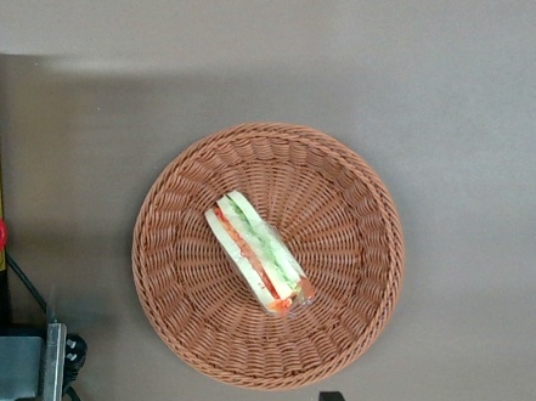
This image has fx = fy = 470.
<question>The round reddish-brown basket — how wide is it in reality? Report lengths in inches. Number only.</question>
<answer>11.6</answer>
